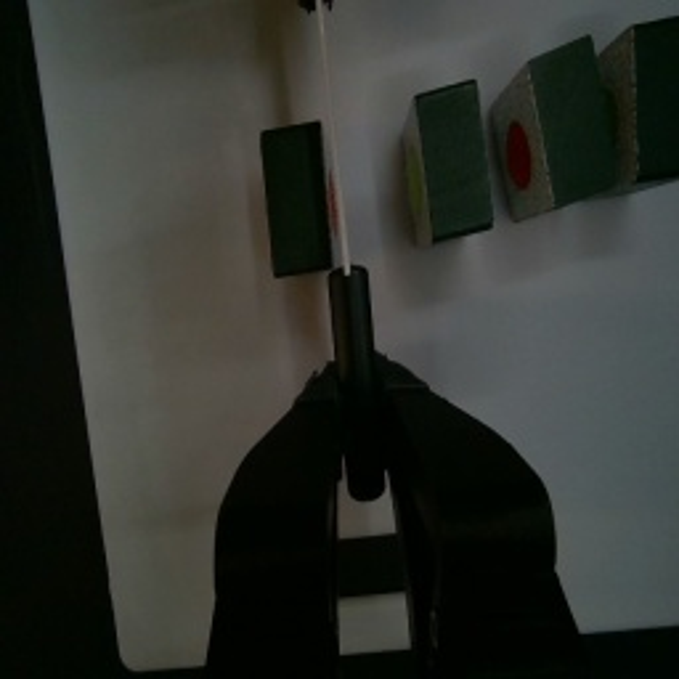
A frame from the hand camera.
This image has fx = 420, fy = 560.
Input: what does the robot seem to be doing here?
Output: it seems to be moving a thin pale stick with a black handle near some green blocks.
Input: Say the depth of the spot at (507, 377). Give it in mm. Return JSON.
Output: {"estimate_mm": 178}
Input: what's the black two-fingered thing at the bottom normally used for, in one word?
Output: gripping
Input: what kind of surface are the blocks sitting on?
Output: they're on a flat, plain white surface with a dark area along its edge.
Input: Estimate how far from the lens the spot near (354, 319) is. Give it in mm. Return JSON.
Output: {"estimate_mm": 118}
